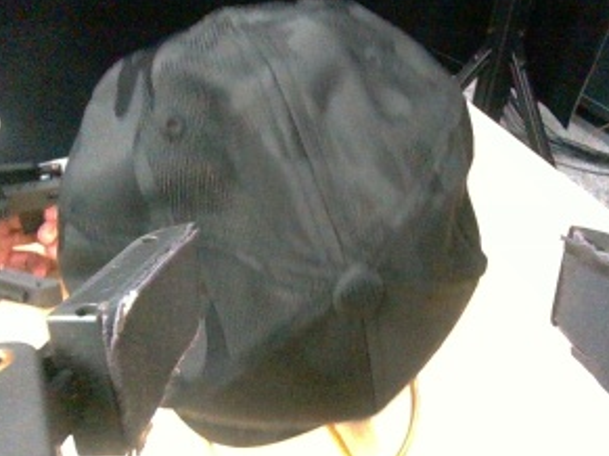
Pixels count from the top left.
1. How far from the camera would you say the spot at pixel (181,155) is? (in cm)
Roughly 15.2 centimetres.
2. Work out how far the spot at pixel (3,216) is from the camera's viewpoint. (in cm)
Roughly 35.4 centimetres.
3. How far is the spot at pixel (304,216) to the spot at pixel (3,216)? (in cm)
Roughly 31.0 centimetres.
